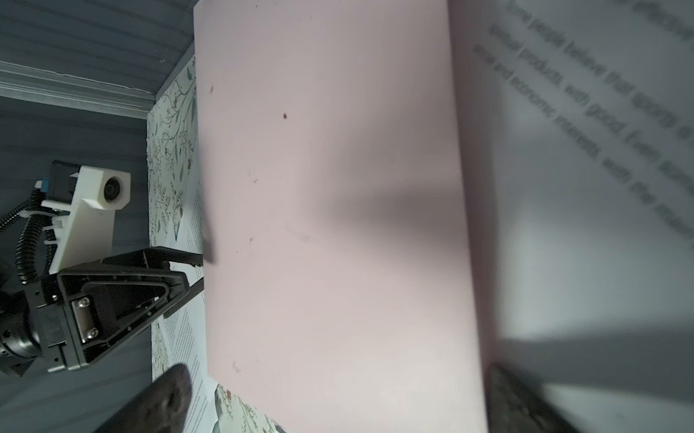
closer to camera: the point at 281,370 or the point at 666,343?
point at 666,343
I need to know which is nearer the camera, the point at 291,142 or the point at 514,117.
point at 514,117
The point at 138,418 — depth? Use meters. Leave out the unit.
0.068
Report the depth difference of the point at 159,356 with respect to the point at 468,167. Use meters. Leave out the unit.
0.456
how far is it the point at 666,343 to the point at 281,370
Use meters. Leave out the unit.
0.164
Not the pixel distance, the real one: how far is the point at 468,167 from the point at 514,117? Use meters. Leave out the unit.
0.019
